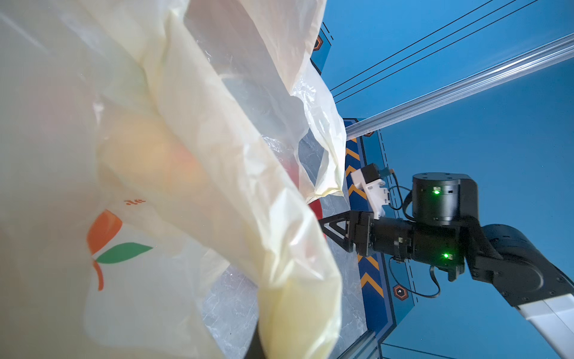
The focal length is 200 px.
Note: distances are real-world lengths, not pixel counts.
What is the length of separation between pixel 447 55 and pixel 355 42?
0.291m

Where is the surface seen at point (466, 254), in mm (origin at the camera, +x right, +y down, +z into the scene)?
(250, 98, 269)

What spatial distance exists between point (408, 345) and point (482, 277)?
57.5cm

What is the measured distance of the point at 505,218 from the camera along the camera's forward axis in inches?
22.57

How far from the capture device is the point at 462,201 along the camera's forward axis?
0.863 ft

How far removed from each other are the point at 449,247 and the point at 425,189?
0.078 m

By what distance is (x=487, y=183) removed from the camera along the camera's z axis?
61.2 centimetres

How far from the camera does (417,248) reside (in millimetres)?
293

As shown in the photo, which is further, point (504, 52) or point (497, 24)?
point (504, 52)

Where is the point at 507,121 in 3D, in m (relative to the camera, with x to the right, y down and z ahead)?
(0.698, -0.158, 0.617)

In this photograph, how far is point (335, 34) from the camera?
53.2 cm

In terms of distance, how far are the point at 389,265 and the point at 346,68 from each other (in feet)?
2.099

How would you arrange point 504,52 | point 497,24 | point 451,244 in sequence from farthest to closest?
point 504,52 > point 497,24 > point 451,244

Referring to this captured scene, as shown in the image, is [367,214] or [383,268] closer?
[367,214]

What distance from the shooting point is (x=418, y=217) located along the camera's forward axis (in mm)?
292

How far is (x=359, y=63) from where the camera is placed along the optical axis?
0.616 meters

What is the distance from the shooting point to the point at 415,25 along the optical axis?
514 millimetres

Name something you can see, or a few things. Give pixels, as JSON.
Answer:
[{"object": "plastic bag", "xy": [173, 161]}]
